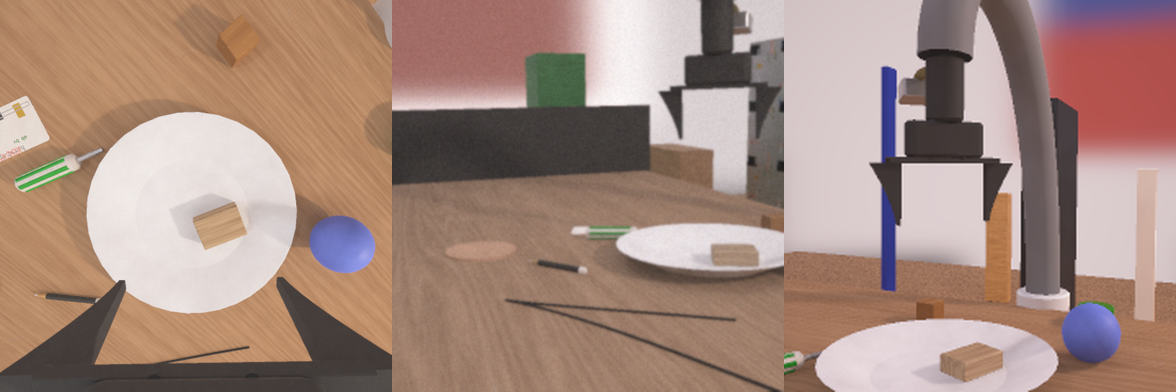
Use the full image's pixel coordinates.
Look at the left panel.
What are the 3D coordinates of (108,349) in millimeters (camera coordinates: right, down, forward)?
(-128, 226, 359)

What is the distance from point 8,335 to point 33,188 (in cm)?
23.1

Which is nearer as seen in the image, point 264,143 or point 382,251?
point 264,143

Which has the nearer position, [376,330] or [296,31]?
[296,31]

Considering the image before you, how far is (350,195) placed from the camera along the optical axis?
12.26 inches

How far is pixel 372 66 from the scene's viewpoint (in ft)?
0.916

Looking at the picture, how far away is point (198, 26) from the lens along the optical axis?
0.881 feet

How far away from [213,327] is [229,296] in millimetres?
70

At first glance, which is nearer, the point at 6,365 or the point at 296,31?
the point at 296,31

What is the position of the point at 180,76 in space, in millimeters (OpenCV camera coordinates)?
(-18, -137, 279)

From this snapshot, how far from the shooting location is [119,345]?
1.171 feet

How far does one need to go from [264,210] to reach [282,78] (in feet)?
0.510

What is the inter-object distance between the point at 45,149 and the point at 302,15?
332 millimetres

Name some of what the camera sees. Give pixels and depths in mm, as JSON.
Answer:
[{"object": "card", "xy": [19, 128], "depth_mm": 289}, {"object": "pencil", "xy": [68, 298], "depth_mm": 331}, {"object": "ball", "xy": [342, 244], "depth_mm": 261}, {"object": "block", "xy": [219, 225], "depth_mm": 293}, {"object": "screwdriver", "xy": [52, 170], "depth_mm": 281}, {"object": "plate", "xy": [182, 188], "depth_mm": 303}]

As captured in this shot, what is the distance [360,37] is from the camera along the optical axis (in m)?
0.272

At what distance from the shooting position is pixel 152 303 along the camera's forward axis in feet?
1.034

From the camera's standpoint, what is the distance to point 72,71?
0.910 ft

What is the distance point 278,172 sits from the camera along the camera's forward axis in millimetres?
283
